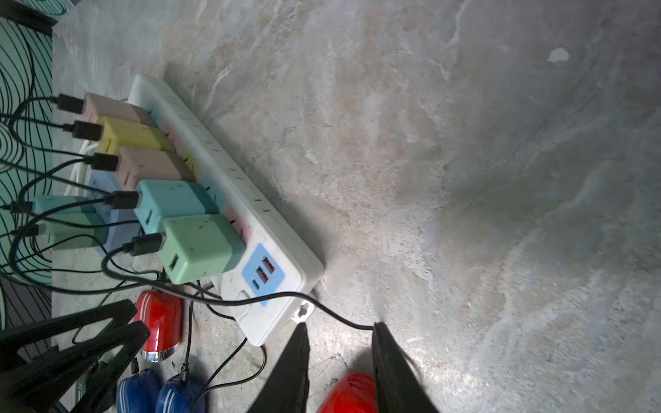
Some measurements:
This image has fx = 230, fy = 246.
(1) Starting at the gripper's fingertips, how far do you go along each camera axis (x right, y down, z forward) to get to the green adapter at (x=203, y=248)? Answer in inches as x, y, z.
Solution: (-3.6, -0.9, 2.6)
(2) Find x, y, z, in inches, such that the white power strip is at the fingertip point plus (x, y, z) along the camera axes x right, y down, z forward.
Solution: (-1.7, -0.3, 3.0)
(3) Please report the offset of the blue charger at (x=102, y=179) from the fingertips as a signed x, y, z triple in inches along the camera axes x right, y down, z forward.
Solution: (-12.1, -3.2, 8.2)
